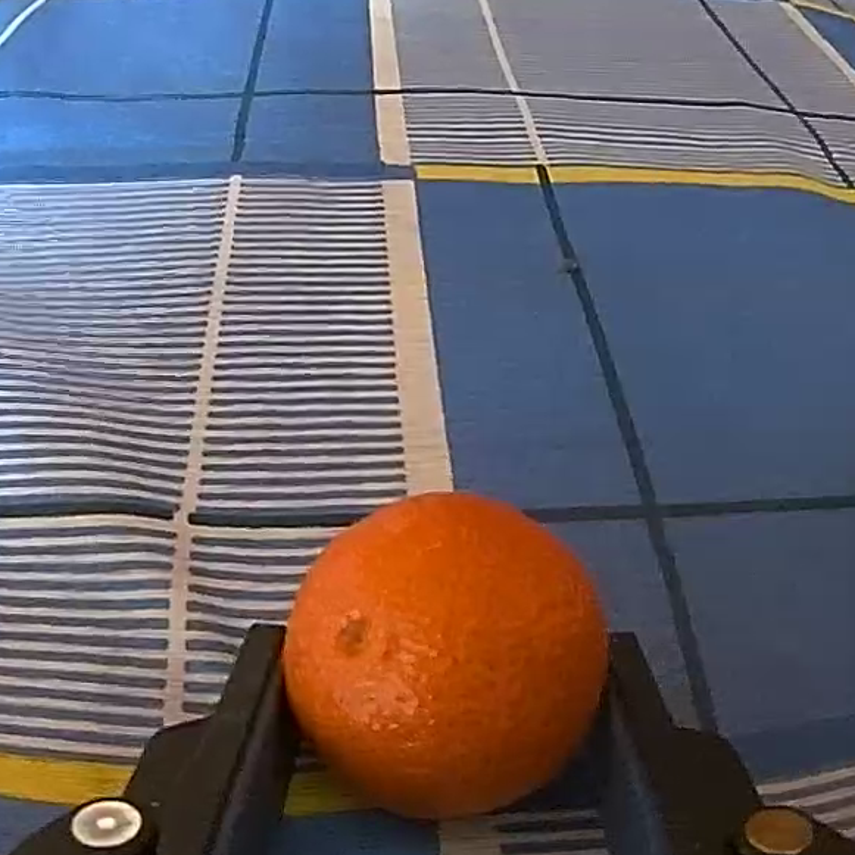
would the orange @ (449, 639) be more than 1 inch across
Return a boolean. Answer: True
